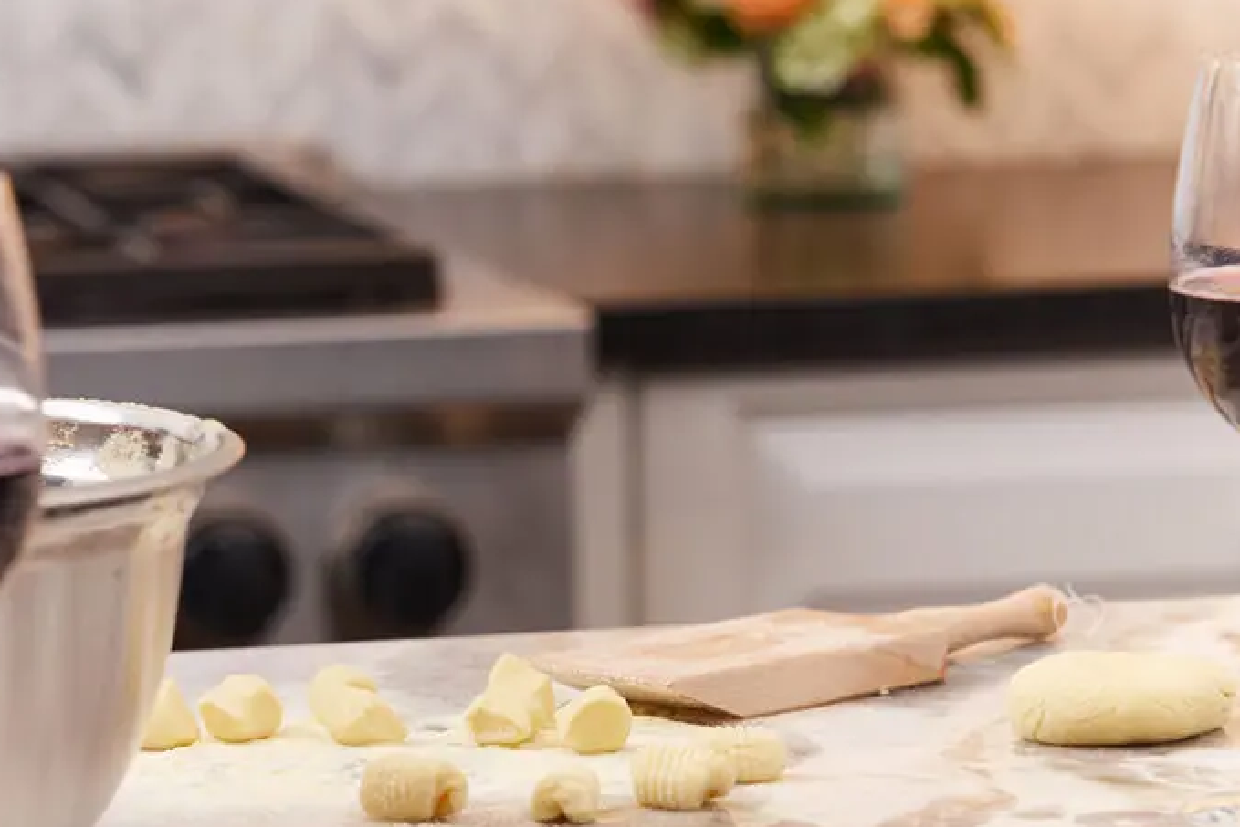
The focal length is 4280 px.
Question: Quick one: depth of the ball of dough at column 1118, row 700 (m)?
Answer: From the viewpoint of this photo, the ball of dough at column 1118, row 700 is 1.3 m away.

